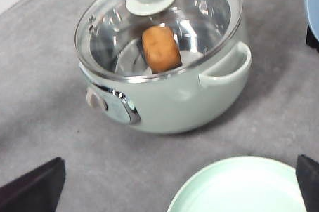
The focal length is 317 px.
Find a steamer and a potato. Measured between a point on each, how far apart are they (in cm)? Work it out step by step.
Steamer: at (168, 88), depth ~ 37.9 cm
Potato: at (162, 48), depth ~ 46.0 cm
Gap in the image plane ~ 5.9 cm
Depth gap = 46.0 - 37.9 = 8.1 cm
Straight-line distance = sqrt(gap in the image plane**2 + depth gap**2) = sqrt(5.9**2 + 8.1**2) = 10.0 cm
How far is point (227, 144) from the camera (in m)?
0.447
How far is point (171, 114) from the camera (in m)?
0.411
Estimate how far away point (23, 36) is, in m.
0.738
